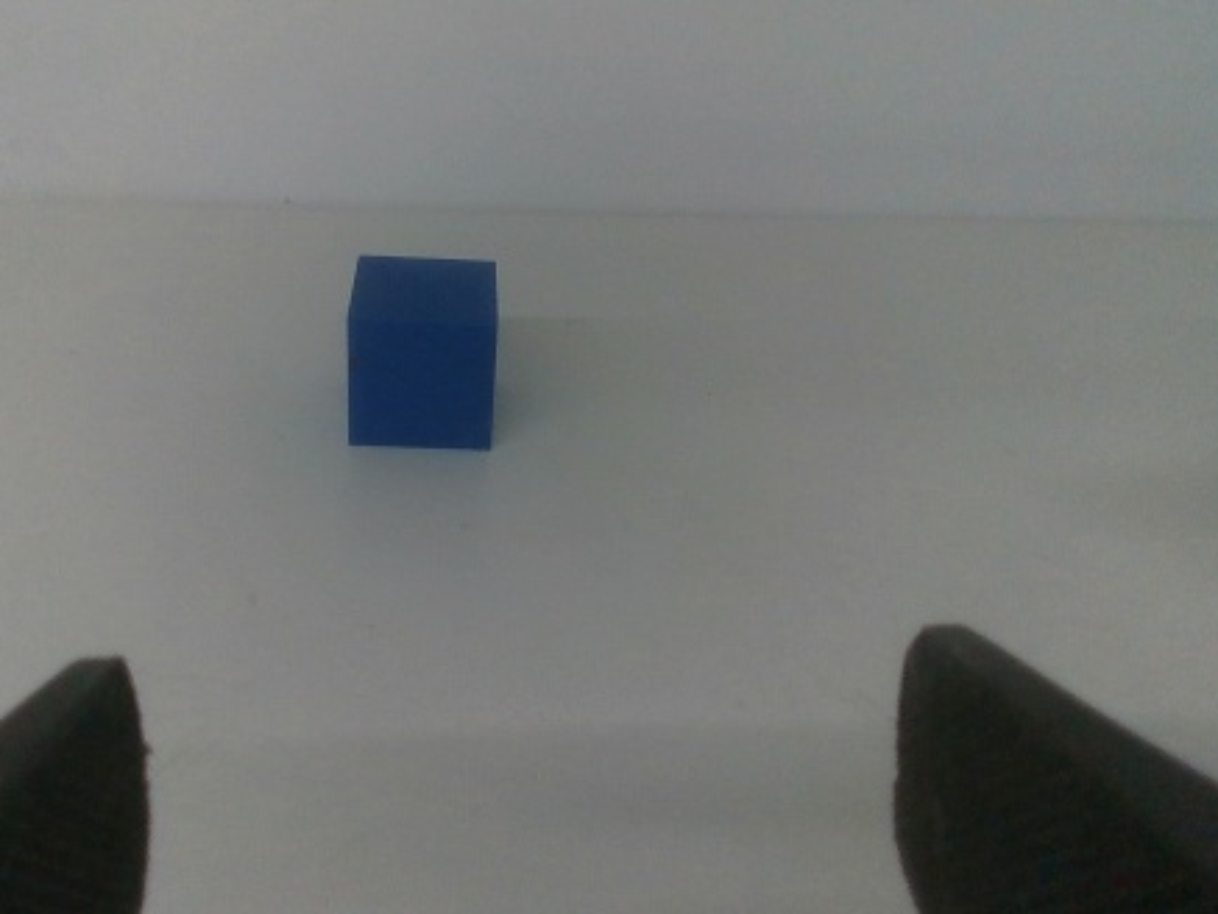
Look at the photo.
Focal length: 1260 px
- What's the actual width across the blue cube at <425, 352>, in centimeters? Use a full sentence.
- Side to side, the width of the blue cube at <425, 352> is about 5.0 cm.
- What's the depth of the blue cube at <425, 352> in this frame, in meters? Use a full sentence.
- The blue cube at <425, 352> sits 0.415 m from the camera.
